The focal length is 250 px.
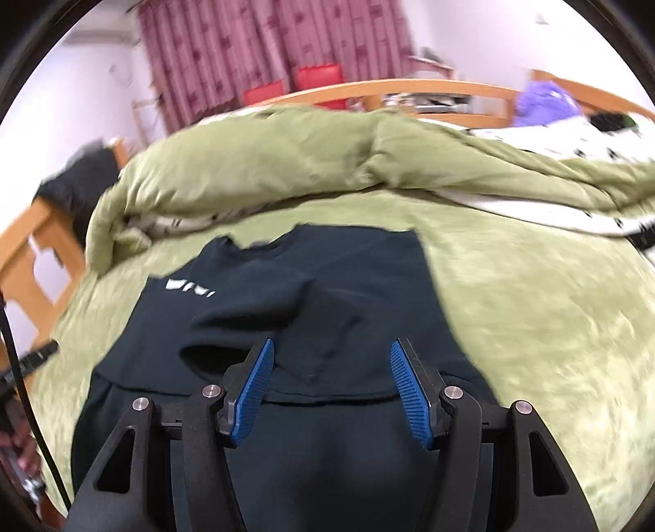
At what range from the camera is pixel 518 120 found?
69.7cm

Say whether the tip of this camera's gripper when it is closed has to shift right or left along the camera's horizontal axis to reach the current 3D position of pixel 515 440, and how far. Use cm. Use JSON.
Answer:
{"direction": "right", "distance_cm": 5.3}

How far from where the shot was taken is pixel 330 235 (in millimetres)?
427

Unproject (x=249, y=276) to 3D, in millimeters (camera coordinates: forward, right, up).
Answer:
(272, -93, 3)

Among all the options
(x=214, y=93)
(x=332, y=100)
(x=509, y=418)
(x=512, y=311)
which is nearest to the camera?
(x=509, y=418)

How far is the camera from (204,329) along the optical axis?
219 millimetres

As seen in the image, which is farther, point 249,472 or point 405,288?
point 405,288

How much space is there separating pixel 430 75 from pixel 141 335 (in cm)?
210.8

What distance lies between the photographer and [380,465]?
0.549ft

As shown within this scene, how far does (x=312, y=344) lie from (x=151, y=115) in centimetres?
277.2

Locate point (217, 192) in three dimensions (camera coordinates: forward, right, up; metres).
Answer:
(0.495, -0.254, 0.192)

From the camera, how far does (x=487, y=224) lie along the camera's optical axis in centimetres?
39.3

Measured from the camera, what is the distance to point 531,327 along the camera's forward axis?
231 millimetres

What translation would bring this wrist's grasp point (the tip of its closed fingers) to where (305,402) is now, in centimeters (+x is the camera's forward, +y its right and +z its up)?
(9.6, -2.8, -8.4)

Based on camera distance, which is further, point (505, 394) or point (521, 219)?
point (521, 219)

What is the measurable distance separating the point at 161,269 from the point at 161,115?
2335mm

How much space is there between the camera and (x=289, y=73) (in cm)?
155.4

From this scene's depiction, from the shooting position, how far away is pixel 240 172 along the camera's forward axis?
0.49 m

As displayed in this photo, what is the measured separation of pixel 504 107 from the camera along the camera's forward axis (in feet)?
2.38

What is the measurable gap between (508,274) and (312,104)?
820 millimetres

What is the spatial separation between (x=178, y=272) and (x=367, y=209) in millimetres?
408

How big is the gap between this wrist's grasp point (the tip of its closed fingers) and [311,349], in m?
0.13

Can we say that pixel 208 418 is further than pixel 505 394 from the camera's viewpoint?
No

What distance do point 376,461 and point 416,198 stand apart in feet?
1.59

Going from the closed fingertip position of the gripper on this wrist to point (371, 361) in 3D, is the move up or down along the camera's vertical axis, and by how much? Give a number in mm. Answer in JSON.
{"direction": "down", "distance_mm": 42}

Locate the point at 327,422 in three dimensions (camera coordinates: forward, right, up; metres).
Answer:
(0.208, -0.005, -0.133)

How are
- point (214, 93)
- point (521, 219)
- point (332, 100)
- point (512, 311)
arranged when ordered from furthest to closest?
point (214, 93)
point (332, 100)
point (521, 219)
point (512, 311)
